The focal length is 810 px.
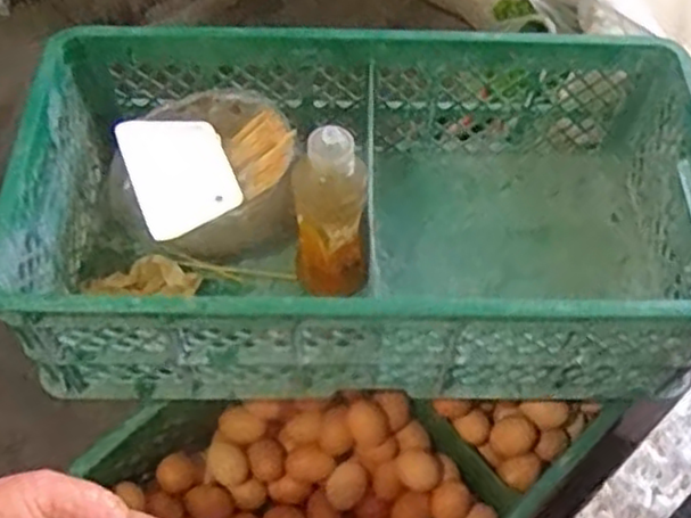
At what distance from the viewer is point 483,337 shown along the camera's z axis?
0.717 metres

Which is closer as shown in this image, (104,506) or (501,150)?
(104,506)

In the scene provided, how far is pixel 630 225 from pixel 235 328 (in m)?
0.478

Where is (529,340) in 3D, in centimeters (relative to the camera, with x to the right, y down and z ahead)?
(16.5, 7.3, 72.6)

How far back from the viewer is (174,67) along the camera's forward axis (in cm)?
86.2

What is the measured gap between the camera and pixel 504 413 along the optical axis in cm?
87.5

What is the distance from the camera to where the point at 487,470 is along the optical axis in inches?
34.05

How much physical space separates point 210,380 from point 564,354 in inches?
13.17

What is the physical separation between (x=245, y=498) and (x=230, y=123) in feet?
1.329

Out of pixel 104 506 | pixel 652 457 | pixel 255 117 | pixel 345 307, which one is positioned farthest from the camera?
pixel 255 117

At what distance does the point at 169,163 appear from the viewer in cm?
81.2

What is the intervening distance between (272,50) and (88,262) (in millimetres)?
303

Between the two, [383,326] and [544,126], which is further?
[544,126]

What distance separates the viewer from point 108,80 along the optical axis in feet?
2.831

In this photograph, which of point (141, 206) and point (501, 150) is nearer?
point (141, 206)

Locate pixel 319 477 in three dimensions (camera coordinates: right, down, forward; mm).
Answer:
(-27, 235, 897)

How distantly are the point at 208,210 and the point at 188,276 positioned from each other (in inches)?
4.04

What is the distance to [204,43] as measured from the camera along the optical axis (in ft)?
2.734

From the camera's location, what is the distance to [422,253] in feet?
2.919

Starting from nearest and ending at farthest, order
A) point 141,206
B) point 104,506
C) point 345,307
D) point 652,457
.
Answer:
point 104,506
point 652,457
point 345,307
point 141,206

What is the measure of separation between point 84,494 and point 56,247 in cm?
45.7

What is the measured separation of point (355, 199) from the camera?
73.3 cm

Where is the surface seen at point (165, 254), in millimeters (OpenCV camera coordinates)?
(-183, -6, 840)
